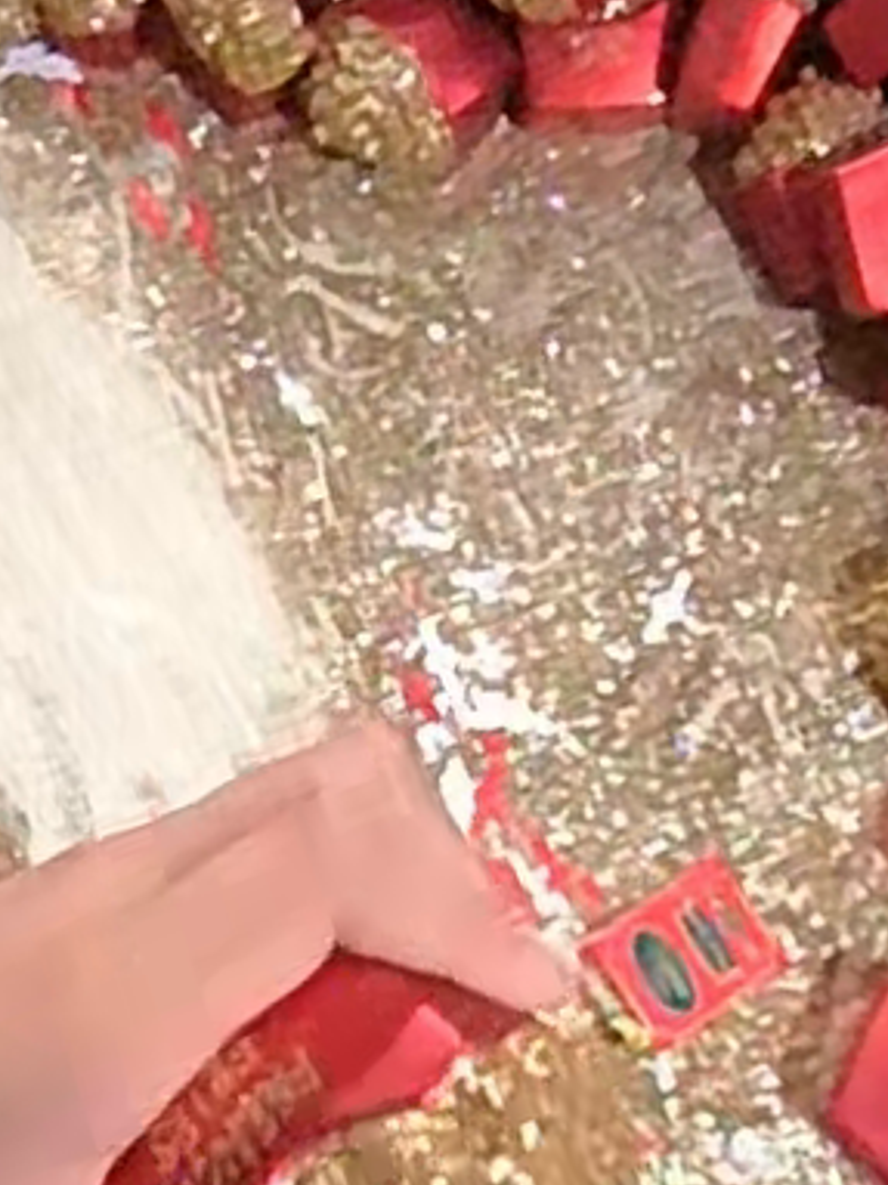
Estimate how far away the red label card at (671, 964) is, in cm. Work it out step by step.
Edges: (606, 1004), (753, 905)
True span ≈ 6.2 cm
Span in pixels = √((753 - 606)² + (1004 - 905)²) = 177 px
Focal length ≈ 1750 px
Distance = focal length × true span / span in pixels = 1750 × 6.2 / 177 = 61.3 cm
